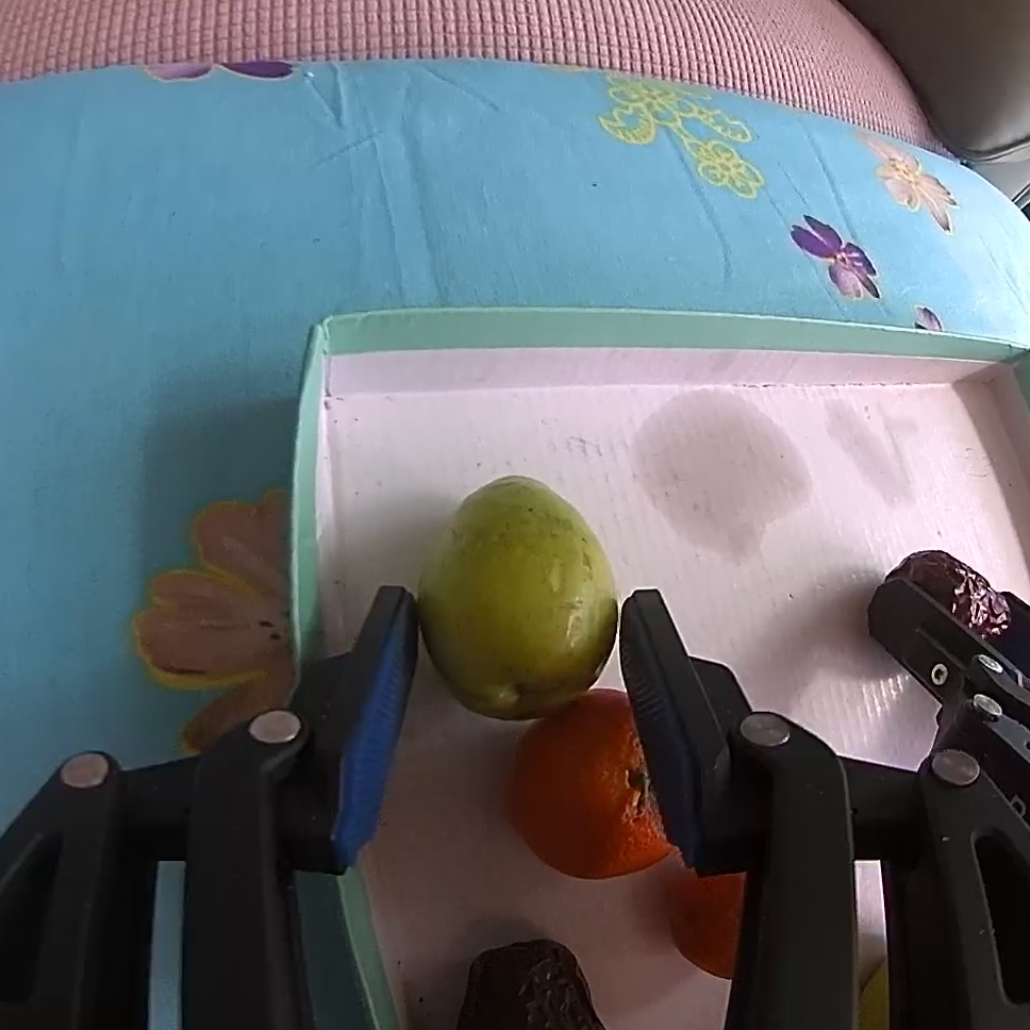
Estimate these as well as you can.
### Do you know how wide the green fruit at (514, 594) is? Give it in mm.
36 mm

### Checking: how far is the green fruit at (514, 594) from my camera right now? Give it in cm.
10.5 cm

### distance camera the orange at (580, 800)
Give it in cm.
10.3 cm

